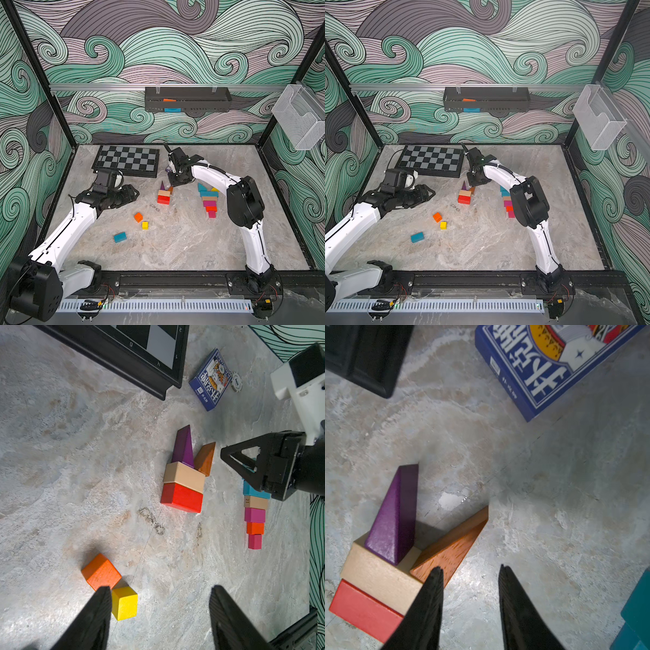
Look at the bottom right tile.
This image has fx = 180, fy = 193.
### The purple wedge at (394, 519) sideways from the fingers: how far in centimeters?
5.0cm left.

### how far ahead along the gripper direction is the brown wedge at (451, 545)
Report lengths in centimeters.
3.0cm.

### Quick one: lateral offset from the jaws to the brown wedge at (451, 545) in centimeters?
1.2cm left.

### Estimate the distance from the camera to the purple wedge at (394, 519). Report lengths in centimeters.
12.3cm.

